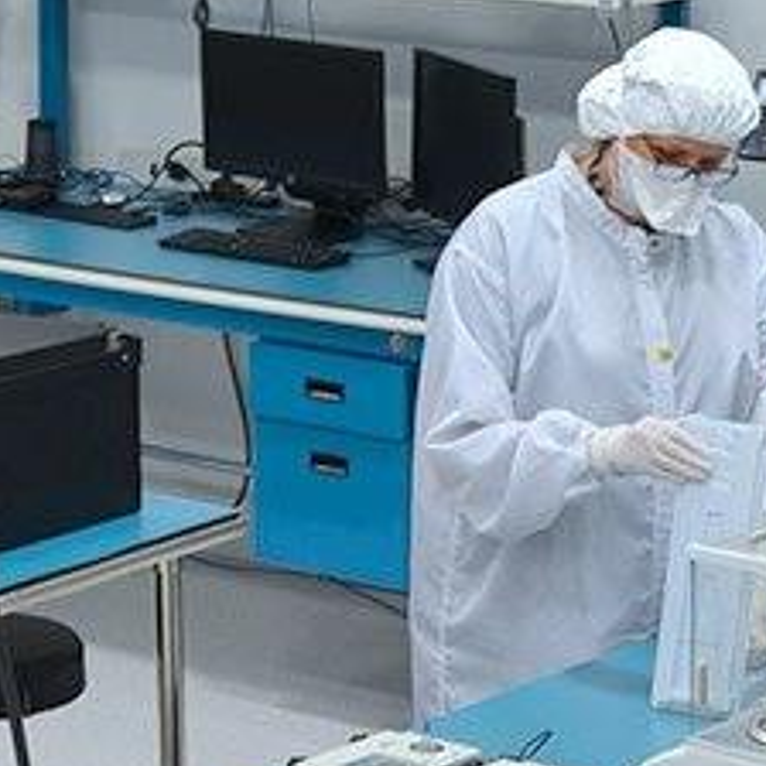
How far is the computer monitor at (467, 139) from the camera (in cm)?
581.2
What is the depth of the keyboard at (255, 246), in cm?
587.9
